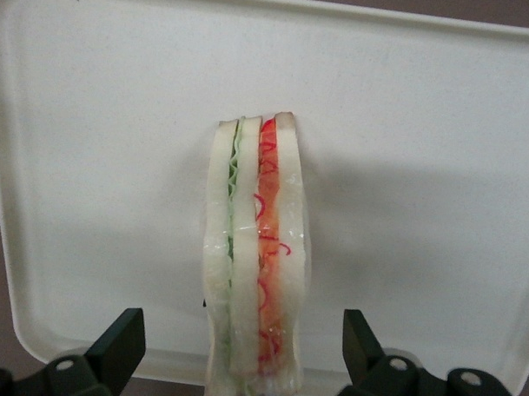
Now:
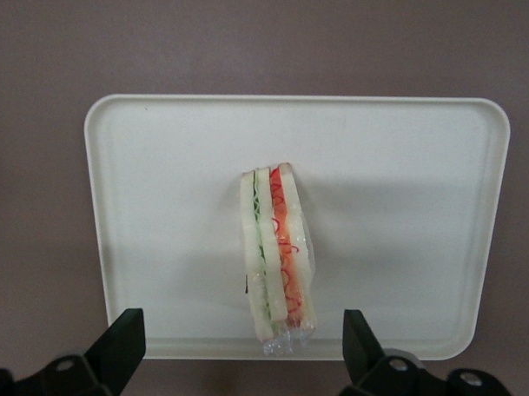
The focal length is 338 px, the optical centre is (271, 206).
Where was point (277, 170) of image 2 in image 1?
[273, 122]
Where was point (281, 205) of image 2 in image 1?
[272, 176]
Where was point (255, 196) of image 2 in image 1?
[234, 158]
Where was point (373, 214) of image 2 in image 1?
[407, 206]
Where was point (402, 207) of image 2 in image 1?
[452, 202]
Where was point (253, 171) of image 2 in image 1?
[236, 120]
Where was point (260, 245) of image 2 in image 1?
[229, 236]
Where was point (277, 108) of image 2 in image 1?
[284, 24]
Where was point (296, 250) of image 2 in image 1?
[286, 251]
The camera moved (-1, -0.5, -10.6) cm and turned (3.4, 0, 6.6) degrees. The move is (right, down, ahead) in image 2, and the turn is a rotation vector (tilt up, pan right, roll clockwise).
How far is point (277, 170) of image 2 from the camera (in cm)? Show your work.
In image 1: (273, 122)
Lens distortion: small
With the camera's turn undone = (273, 122) rotated by (-3.4, 0, -6.6) degrees = (265, 143)
Shift in y = 143 - 170 = -27 px
Pixels from centre = 143 - 206 = -63 px
Depth = (focal length * move down - pixels from centre * move ahead) / shift = (338 * (-0.5) - (-63) * (-10.6)) / (-27) = (-169 - 667.8) / (-27) = -836.8 / (-27) = 31.0 cm
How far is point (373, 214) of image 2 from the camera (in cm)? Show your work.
In image 1: (407, 206)
Lens distortion: small
With the camera's turn undone = (407, 206) rotated by (-3.4, 0, -6.6) degrees = (407, 210)
Shift in x = 407 - 373 = 34 px
Pixels from centre = 407 - 271 = 136 px
Depth = (focal length * move right - pixels from centre * move ahead) / shift = (338 * (-1) - 136 * (-10.6)) / 34 = (-338 - (-1441.6)) / 34 = 1103.6 / 34 = 32.5 cm
